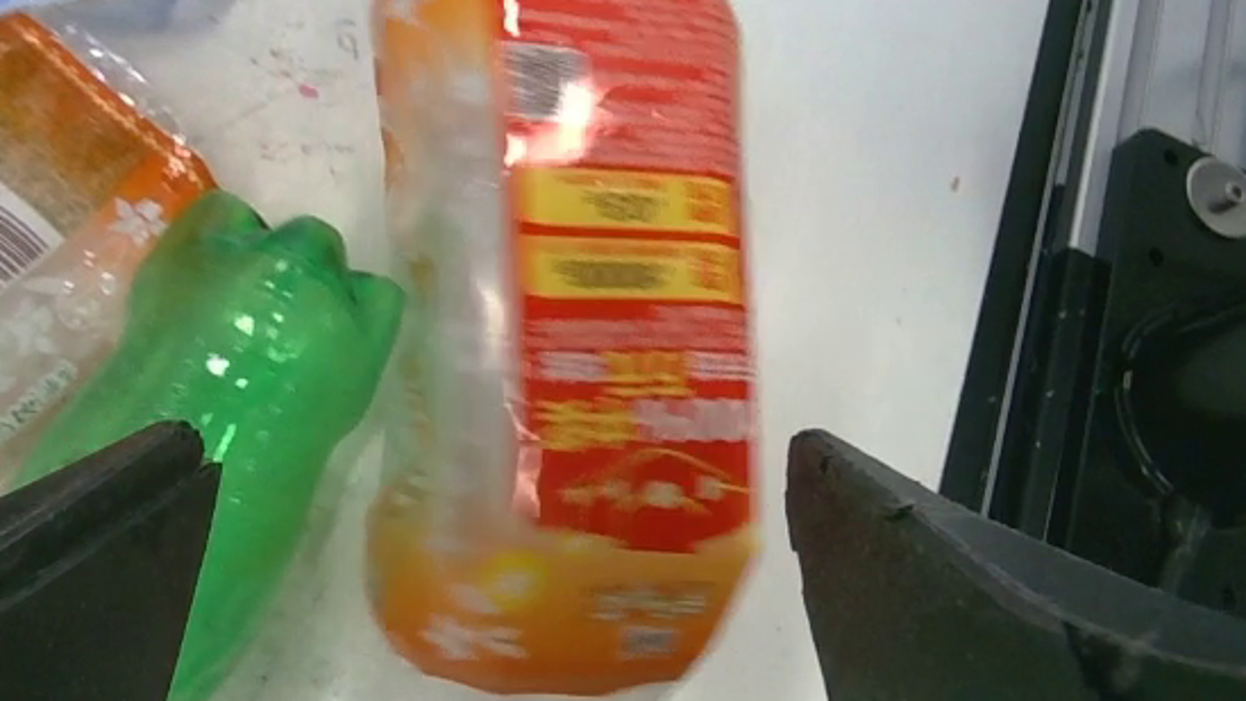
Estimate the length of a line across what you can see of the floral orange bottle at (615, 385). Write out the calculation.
True size ~ 6.1 cm
Edges: (402, 385), (752, 385)
Size in pixels = 752 - 402 = 350 px
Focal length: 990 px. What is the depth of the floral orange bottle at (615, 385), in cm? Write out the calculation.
Depth = focal length * true size / size in pixels = 990 * 6.1 / 350 = 17.3 cm
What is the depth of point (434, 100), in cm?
17.7
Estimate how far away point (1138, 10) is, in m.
0.36
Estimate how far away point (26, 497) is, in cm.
10.7
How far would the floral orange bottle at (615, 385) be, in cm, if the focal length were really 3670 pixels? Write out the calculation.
Depth = focal length * true size / size in pixels = 3670 * 6.1 / 350 = 64.0 cm
